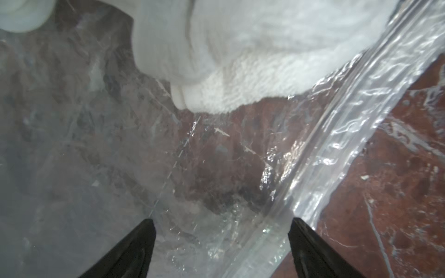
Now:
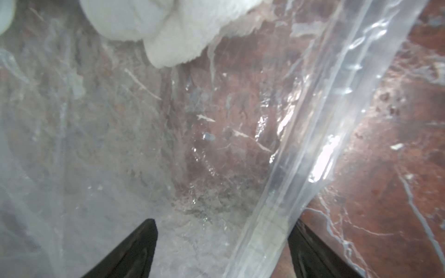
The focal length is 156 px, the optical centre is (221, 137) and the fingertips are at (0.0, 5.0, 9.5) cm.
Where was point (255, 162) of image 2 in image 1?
[261, 176]
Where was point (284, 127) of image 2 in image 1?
[289, 152]
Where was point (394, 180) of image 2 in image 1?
[361, 203]
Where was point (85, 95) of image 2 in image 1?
[103, 89]
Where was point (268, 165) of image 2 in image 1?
[271, 181]
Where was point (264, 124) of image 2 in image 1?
[272, 147]
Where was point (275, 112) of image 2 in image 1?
[282, 138]
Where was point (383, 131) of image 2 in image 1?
[357, 164]
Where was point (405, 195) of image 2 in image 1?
[368, 215]
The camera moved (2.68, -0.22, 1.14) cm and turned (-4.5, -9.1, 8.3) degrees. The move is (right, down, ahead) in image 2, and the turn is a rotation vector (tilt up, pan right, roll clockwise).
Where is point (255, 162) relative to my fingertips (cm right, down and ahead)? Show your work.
Same point in image 1: (261, 176)
Lens distortion: small
Corrected for the turn = (261, 176) rotated by (4.5, 9.1, -8.3) degrees = (293, 157)
Shift in x = 293 - 255 = 38 px
Pixels from centre = 293 - 221 = 72 px
Depth = (focal length * move right - pixels from centre * move ahead) / shift = (156 * 2.68 - 72 * 1.14) / 38 = (418.08 - 82.08) / 38 = 336 / 38 = 8.8 cm
Right of the camera = (x - centre x) * depth / focal length = (255 - 221) * 8.8 / 156 = 1.9 cm
Down from the camera = (y - centre y) * depth / focal length = (162 - 137) * 8.8 / 156 = 1.4 cm
Offset = (right, down, depth) - fingertips = (1.9, 1.4, 8.8) - (0.0, 5.0, 9.5) = (1.9, -3.6, -0.7) cm
Between the fingers? no
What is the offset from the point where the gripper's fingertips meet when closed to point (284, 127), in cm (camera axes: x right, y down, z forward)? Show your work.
Same point in image 1: (289, 152)
Lens distortion: small
Corrected for the turn = (289, 152) rotated by (4.5, 9.1, -8.3) degrees = (321, 128)
Shift in x = 321 - 284 = 37 px
Pixels from centre = 321 - 221 = 100 px
Depth = (focal length * move right - pixels from centre * move ahead) / shift = (156 * 2.68 - 100 * 1.14) / 37 = (418.08 - 114) / 37 = 304.08 / 37 = 8.2 cm
Right of the camera = (x - centre x) * depth / focal length = (284 - 221) * 8.2 / 156 = 3.3 cm
Down from the camera = (y - centre y) * depth / focal length = (127 - 137) * 8.2 / 156 = -0.5 cm
Offset = (right, down, depth) - fingertips = (3.3, -0.5, 8.2) - (0.0, 5.0, 9.5) = (3.3, -5.5, -1.3) cm
Between the fingers? no
